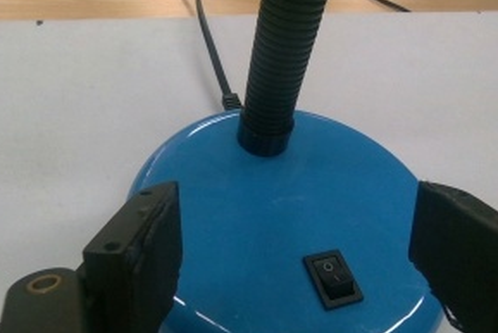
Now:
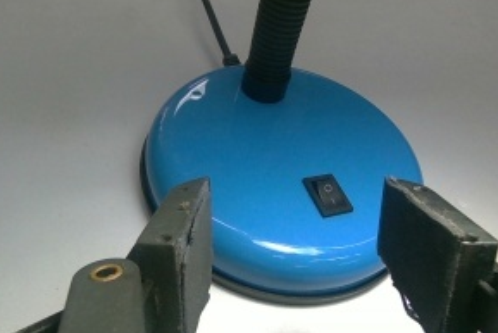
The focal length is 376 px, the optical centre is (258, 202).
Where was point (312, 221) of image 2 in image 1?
[312, 314]
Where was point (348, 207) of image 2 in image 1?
[358, 296]
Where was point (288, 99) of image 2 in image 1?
[291, 150]
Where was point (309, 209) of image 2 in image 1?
[308, 298]
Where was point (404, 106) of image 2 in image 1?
[426, 148]
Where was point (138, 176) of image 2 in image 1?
hidden
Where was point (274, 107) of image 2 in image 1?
[274, 161]
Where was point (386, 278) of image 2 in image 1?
out of view
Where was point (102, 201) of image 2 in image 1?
hidden
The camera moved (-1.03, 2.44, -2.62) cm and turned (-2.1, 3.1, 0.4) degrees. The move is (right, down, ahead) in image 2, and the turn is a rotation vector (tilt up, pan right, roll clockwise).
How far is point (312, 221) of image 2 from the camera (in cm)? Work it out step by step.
Match in image 1: (312, 314)
Lens distortion: small
With the camera's turn undone = (312, 314) rotated by (2.1, -3.1, -0.4) degrees = (292, 298)
Disparity in y = 298 - 221 = 77 px
Pixels from centre = 298 - 202 = 96 px
Depth = (focal length · move down - pixels from centre · move ahead) / disparity = (376 · 2.44 - 96 · (-2.62)) / 77 = (917.44 - (-251.52)) / 77 = 1168.96 / 77 = 15.2 cm
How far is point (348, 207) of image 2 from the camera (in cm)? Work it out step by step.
Match in image 1: (358, 296)
Lens distortion: small
With the camera's turn undone = (358, 296) rotated by (2.1, -3.1, -0.4) degrees = (336, 280)
Disparity in y = 280 - 207 = 73 px
Pixels from centre = 280 - 202 = 78 px
Depth = (focal length · move down - pixels from centre · move ahead) / disparity = (376 · 2.44 - 78 · (-2.62)) / 73 = (917.44 - (-204.36)) / 73 = 1121.8 / 73 = 15.4 cm
